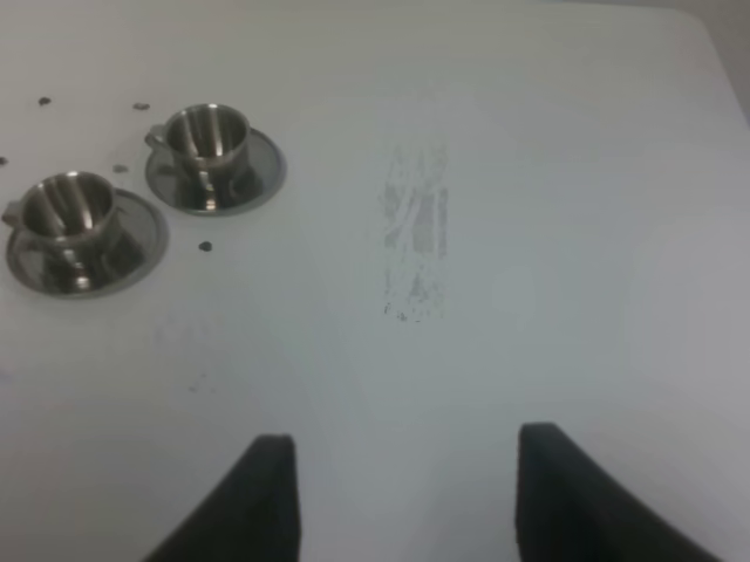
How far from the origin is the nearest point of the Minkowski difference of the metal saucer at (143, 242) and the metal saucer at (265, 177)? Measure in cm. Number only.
1.0

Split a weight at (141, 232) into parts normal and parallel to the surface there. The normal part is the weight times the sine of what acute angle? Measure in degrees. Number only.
57

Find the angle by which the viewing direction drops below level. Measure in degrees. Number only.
50

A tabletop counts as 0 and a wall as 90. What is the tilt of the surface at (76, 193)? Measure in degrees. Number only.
50

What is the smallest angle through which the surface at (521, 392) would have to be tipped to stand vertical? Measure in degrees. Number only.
90

